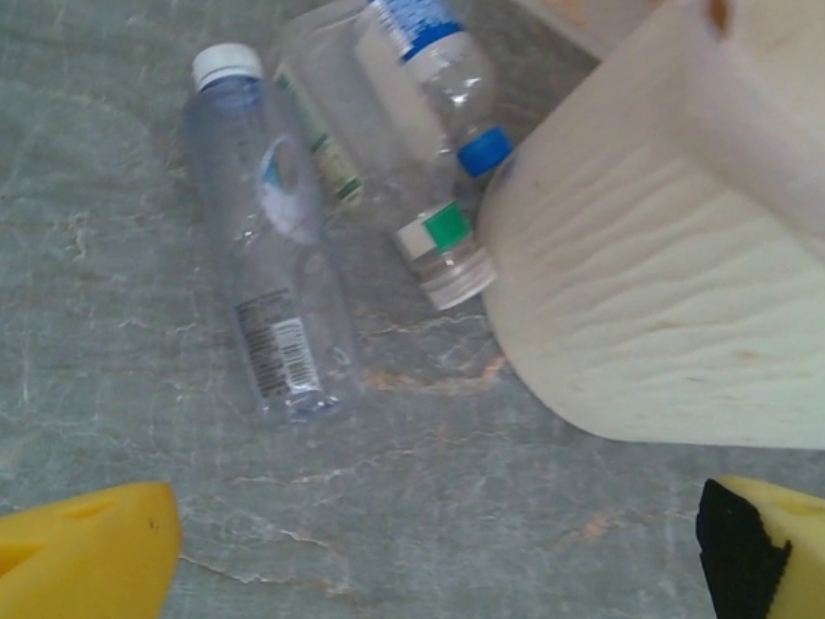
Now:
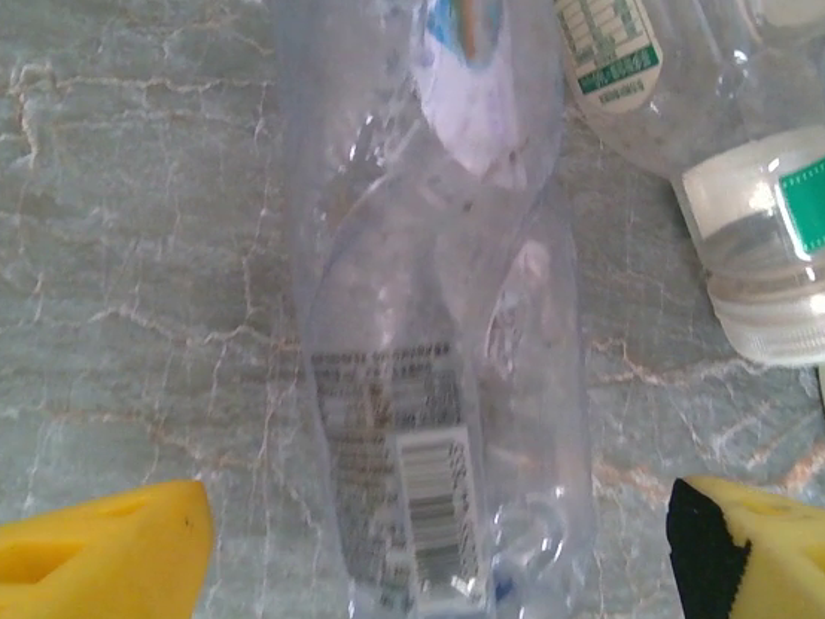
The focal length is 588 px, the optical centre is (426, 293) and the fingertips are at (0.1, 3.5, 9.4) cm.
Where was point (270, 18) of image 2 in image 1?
[190, 182]
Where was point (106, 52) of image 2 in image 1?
[113, 205]
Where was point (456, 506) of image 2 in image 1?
[299, 347]
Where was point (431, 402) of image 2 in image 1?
[284, 310]
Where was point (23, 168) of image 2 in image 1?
[79, 260]
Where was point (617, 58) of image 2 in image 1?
[347, 183]
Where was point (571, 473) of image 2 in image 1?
[345, 338]
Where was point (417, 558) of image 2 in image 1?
[288, 368]
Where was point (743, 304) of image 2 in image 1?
[429, 280]
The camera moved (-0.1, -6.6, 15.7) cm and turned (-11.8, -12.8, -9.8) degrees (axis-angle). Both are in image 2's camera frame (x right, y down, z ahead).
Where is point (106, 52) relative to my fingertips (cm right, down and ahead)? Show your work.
Match in image 1: (113, 205)
Lens distortion: small
Without the rotation = (113, 205) rotated by (11.8, 12.8, 9.8) degrees = (281, 48)
Disparity in x = 281 - 106 = 175 px
Pixels from centre = 281 - 426 = -145 px
Depth = (focal length * move right - pixels from centre * move ahead) / disparity = (588 * (-0.1) - (-145) * 15.7) / 175 = (-58.8 - (-2276.5)) / 175 = 2217.7 / 175 = 12.7 cm
Right of the camera = (x - centre x) * depth / focal length = (106 - 426) * 12.7 / 588 = -6.9 cm
Down from the camera = (y - centre y) * depth / focal length = (52 - 293) * 12.7 / 588 = -5.2 cm
Offset = (right, down, depth) - fingertips = (-6.9, -5.2, 12.7) - (0.1, 3.5, 9.4) = (-7.0, -8.7, 3.3) cm
Would closing now pinch that exact spot? no
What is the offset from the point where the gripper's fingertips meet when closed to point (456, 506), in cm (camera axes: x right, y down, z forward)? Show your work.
Match in image 1: (299, 347)
Lens distortion: small
Without the rotation = (299, 347) rotated by (11.8, 12.8, 9.8) degrees = (435, 215)
Disparity in y = 215 - 506 = -291 px
Pixels from centre = 215 - 293 = -78 px
Depth = (focal length * move down - pixels from centre * move ahead) / disparity = (588 * (-6.6) - (-78) * 15.7) / (-291) = (-3880.8 - (-1224.6)) / (-291) = -2656.2 / (-291) = 9.1 cm
Right of the camera = (x - centre x) * depth / focal length = (456 - 426) * 9.1 / 588 = 0.5 cm
Down from the camera = (y - centre y) * depth / focal length = (506 - 293) * 9.1 / 588 = 3.3 cm
Offset = (right, down, depth) - fingertips = (0.5, 3.3, 9.1) - (0.1, 3.5, 9.4) = (0.4, -0.2, -0.3) cm
Would closing now pinch that exact spot? yes
